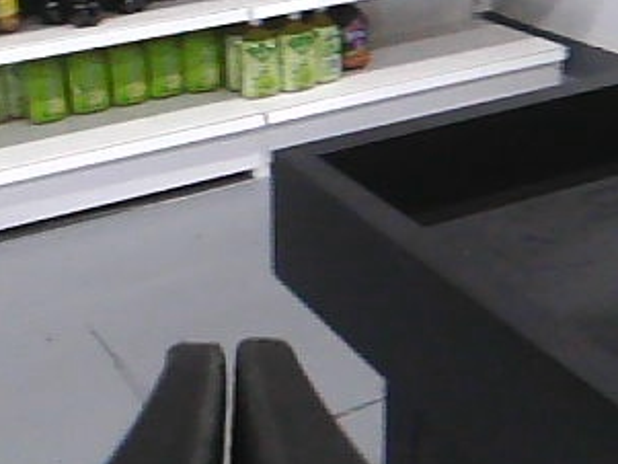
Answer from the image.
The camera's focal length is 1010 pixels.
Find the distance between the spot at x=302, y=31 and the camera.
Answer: Close to 2536 mm.
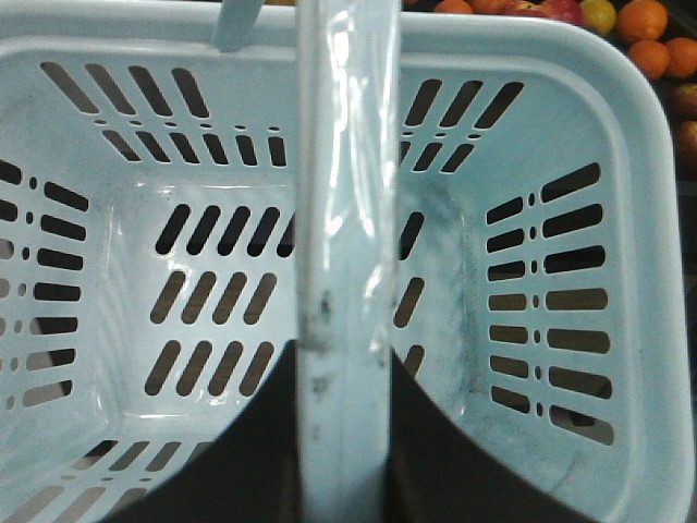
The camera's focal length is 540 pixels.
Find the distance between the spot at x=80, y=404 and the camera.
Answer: Close to 294 mm.
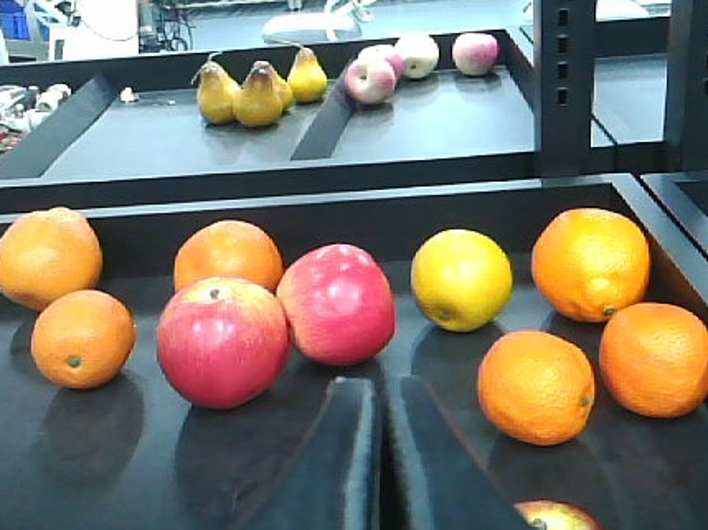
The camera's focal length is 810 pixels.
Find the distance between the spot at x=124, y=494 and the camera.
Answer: Close to 539 mm.
